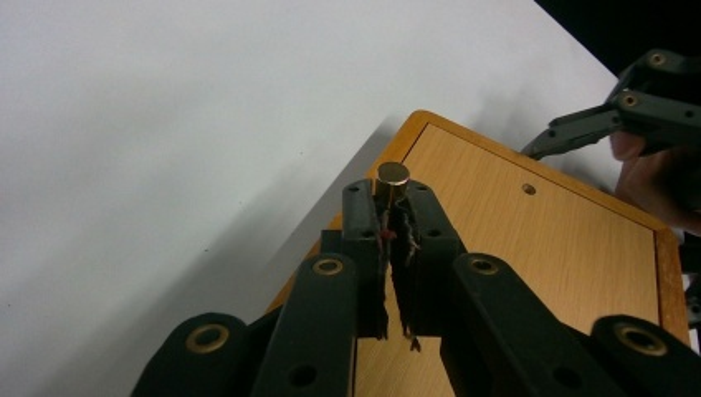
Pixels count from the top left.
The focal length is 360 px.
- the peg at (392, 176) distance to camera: 3 inches
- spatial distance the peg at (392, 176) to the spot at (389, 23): 7 inches
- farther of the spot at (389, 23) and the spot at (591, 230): The spot at (389, 23)
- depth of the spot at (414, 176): 5 inches
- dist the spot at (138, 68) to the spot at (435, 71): 6 inches
